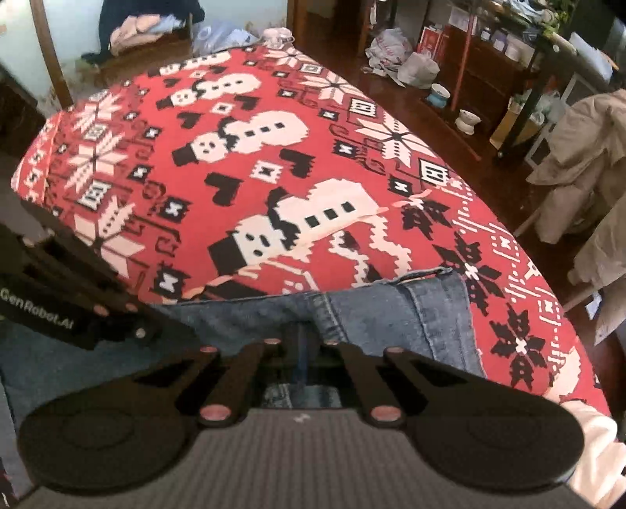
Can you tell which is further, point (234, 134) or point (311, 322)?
point (234, 134)

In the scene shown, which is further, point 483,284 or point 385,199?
point 385,199

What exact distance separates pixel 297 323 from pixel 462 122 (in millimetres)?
1552

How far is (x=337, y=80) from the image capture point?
1.201 ft

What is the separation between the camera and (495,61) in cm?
93.9

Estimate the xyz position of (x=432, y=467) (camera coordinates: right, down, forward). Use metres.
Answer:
(0.022, 0.035, 0.036)

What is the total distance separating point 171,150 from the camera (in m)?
0.27

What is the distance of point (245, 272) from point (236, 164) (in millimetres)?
115

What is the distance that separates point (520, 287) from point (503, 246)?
4.6cm

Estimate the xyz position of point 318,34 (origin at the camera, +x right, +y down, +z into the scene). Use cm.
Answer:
(14.9, -185.6, 189.4)

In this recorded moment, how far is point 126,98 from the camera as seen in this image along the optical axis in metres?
0.33

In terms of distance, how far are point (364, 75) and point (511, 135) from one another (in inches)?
36.89

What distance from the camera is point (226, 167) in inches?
10.11

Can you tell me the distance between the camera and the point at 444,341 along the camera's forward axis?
0.15m

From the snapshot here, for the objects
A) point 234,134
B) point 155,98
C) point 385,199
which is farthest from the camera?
point 155,98

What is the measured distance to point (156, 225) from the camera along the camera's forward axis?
0.718 feet

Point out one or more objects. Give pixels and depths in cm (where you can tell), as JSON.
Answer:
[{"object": "jeans", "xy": [430, 309], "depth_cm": 16.2}, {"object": "cream knit garment", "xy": [595, 450]}]

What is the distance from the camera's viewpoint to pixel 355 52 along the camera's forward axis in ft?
5.54
